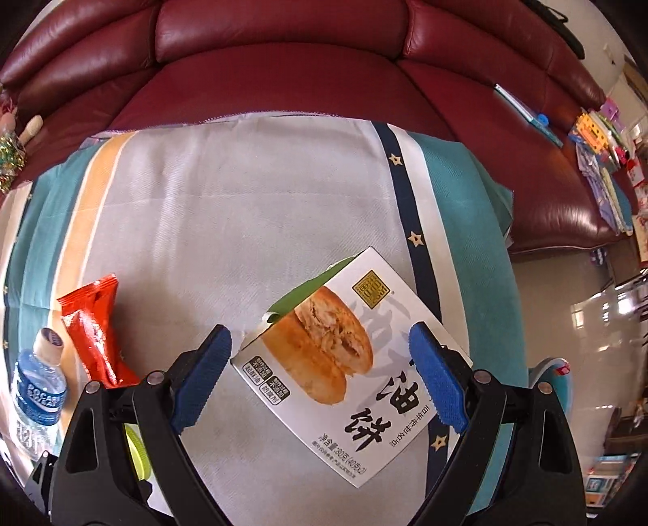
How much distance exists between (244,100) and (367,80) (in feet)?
0.855

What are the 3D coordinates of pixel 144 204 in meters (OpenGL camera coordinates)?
(-0.164, 0.052, -0.186)

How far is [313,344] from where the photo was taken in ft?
0.351

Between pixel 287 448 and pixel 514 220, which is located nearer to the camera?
pixel 287 448

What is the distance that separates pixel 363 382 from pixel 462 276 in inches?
5.78

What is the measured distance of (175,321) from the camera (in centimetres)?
15.8

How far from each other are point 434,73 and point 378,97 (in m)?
0.318

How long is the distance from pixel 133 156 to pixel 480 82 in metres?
0.927

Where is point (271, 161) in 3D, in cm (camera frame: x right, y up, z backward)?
(-4.6, 9.2, -21.5)

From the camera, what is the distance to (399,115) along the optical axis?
37.5 cm

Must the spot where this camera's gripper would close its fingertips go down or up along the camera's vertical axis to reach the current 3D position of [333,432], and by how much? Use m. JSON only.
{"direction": "down", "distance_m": 0.041}

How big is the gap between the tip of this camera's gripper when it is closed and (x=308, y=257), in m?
0.070

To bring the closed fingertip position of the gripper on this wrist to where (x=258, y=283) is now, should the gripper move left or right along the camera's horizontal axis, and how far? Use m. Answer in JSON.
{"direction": "left", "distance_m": 0.046}

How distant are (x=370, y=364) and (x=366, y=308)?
2.6 cm

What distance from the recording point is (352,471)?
0.282ft

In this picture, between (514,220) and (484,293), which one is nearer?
(484,293)

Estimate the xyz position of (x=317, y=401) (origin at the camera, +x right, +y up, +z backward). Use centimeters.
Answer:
(-0.1, -6.3, -9.8)

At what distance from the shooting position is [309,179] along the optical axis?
0.212m

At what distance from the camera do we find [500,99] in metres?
0.497

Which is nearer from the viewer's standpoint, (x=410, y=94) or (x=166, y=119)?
(x=166, y=119)

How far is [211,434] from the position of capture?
132 millimetres

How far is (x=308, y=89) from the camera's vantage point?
36.3 cm

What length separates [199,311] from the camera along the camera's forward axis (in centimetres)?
16.3

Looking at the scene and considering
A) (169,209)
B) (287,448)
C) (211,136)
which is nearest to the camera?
(287,448)

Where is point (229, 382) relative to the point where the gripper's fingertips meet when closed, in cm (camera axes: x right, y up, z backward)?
(-6.4, -4.8, -1.9)

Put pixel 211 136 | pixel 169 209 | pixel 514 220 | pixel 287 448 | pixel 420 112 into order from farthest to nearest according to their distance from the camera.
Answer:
pixel 420 112
pixel 514 220
pixel 211 136
pixel 169 209
pixel 287 448

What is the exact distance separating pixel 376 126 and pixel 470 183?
12.4 centimetres
